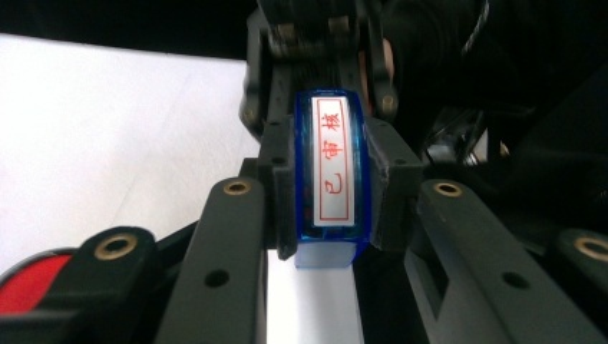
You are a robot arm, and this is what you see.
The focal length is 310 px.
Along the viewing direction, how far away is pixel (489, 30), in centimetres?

The depth of pixel (489, 30) is 31.5 cm.

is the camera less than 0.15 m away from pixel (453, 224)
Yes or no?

yes

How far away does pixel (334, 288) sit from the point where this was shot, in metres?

The distance between the lens and pixel (334, 288) is 0.239 m.

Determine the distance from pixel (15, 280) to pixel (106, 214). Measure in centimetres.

Pixel (15, 280) and pixel (106, 214) sit about 7.3 cm from each other.

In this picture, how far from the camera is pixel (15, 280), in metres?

Pixel (15, 280) sits 0.203 m from the camera.

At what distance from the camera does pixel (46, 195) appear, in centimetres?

The distance between the lens and pixel (46, 195) is 26.9 cm.

